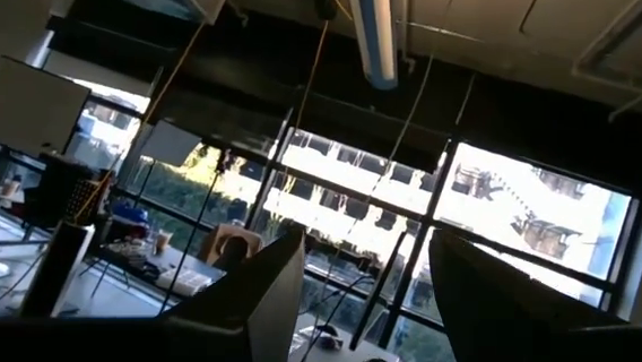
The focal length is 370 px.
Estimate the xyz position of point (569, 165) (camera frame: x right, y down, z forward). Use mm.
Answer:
(2221, -137, 3158)

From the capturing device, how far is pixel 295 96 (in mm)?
3724

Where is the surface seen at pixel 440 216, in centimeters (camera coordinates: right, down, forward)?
(111.9, 33.4, 338.3)

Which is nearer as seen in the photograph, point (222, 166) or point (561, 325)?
point (561, 325)

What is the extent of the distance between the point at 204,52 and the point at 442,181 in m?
2.81

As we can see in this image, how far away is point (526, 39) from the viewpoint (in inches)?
107.64

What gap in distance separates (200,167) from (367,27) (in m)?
2.54

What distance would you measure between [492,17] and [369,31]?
1417 mm

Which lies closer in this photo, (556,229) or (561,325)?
(561,325)

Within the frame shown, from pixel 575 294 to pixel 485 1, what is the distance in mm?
2577

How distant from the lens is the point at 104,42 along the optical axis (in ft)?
13.55

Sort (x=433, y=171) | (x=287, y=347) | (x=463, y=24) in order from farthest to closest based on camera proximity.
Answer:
(x=433, y=171) → (x=463, y=24) → (x=287, y=347)

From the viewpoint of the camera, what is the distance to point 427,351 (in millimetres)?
3242

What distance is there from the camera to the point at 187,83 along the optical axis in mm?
3950

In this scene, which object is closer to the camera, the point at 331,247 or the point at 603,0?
the point at 603,0

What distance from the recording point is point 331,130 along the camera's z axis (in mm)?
3600

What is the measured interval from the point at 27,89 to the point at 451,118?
3779mm

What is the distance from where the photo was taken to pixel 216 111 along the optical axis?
3.86 meters

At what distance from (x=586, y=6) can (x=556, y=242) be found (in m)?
1.96

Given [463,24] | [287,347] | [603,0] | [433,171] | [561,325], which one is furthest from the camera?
[433,171]

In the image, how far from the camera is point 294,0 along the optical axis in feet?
10.96

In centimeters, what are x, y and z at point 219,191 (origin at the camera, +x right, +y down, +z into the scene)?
(-102.3, 10.9, 375.5)

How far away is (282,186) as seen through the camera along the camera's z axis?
3.67m
